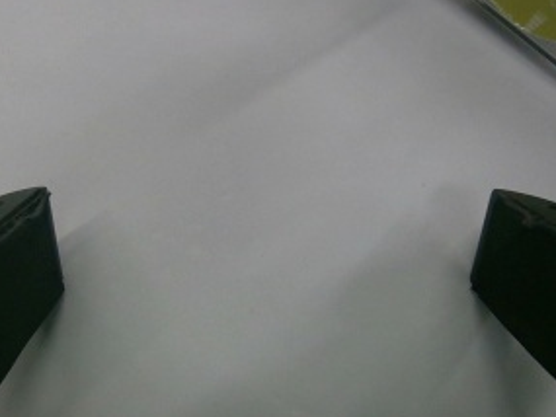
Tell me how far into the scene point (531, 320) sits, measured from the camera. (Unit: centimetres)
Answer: Approx. 7.7 centimetres.
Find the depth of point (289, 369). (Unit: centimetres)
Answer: Approx. 9.1 centimetres.
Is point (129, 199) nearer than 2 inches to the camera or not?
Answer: No.
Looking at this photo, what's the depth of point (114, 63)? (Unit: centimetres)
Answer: Approx. 11.8 centimetres.
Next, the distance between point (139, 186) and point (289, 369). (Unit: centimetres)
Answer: Approx. 5.6 centimetres.
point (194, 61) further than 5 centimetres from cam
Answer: Yes.
